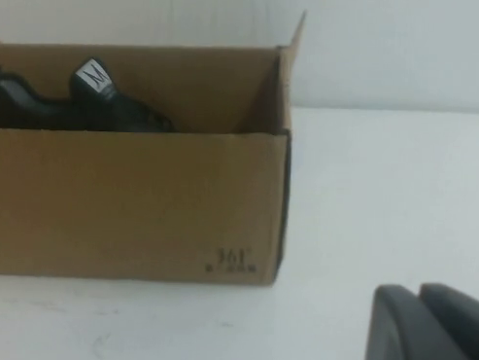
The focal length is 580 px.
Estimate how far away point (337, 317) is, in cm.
40.0
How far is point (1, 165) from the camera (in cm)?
40.9
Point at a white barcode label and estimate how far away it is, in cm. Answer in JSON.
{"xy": [91, 73], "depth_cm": 52.8}
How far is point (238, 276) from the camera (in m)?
0.438
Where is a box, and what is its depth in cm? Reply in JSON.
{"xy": [187, 205], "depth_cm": 40.9}
